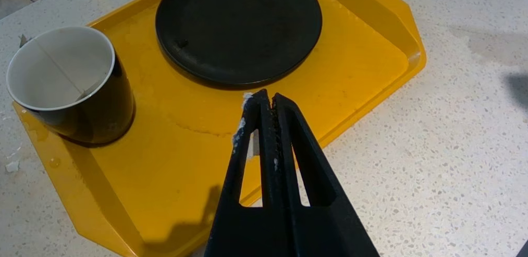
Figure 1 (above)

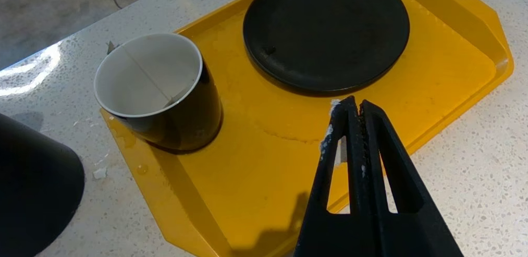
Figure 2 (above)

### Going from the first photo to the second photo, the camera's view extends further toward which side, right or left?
left

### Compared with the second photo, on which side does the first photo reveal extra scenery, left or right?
right

